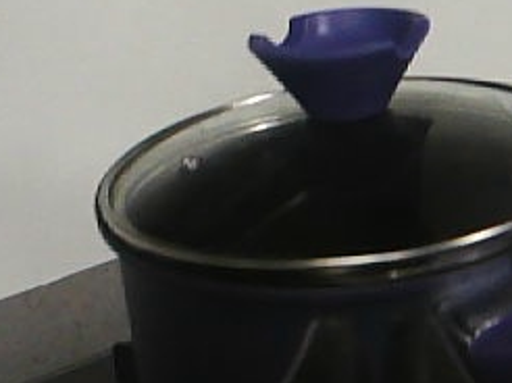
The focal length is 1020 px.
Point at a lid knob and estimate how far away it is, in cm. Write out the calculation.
Location: (340, 59)
Opposite edges: (263, 64), (408, 64)
Apparent size = 408 − 263 = 145 px
Actual size ≈ 4.6 cm
Depth = focal length × actual size ÷ apparent size = 1020 × 4.6 ÷ 145 = 32.4 cm
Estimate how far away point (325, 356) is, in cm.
9.8
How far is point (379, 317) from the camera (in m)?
0.274
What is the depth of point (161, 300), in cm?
30.0
